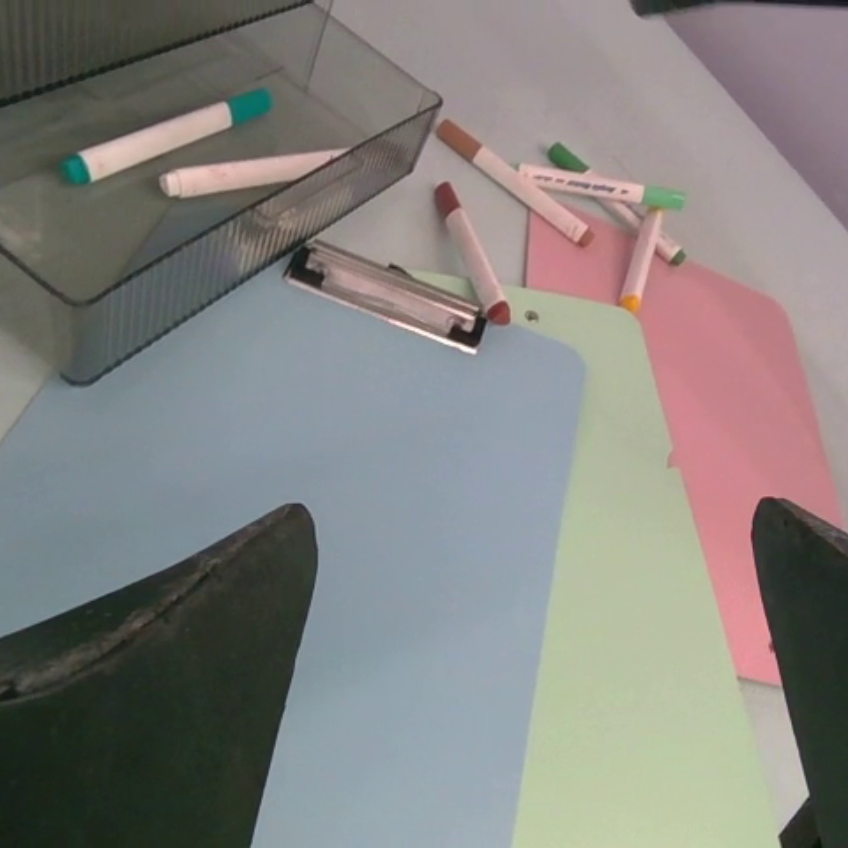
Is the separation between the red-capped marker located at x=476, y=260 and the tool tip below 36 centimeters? yes
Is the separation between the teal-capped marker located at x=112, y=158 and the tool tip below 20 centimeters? no
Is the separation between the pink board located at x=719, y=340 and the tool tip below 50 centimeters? yes
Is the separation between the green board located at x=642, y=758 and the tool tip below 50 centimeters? yes
